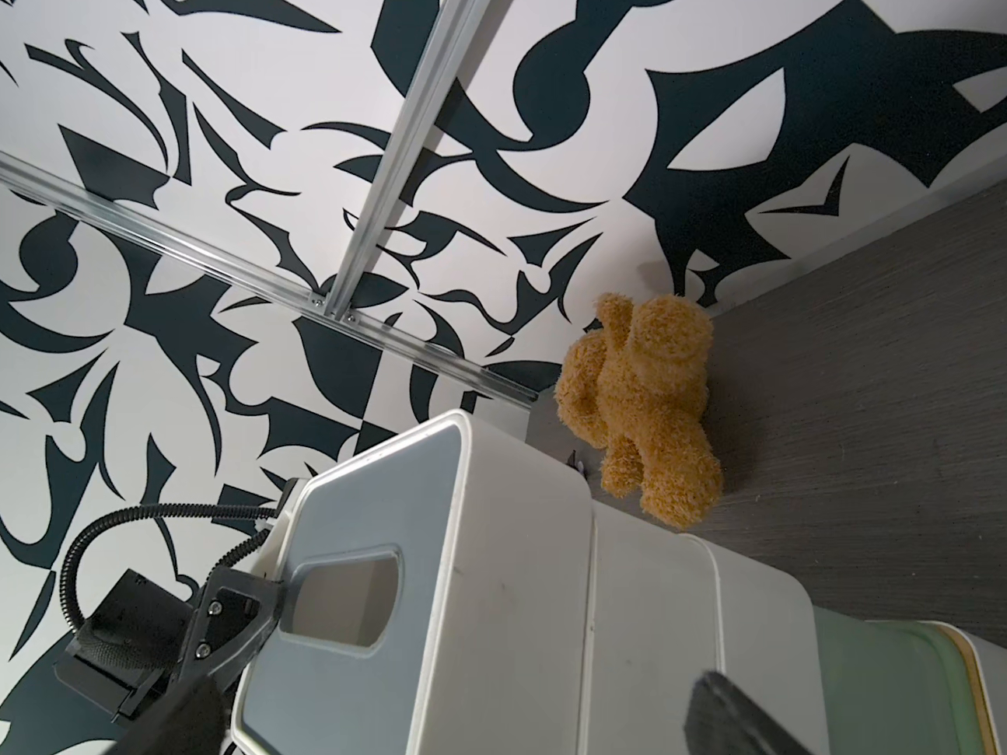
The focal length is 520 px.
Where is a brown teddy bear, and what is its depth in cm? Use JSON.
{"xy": [673, 463], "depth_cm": 48.5}
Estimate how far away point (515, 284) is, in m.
0.741
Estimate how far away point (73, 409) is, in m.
0.738
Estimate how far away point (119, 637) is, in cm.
32.5
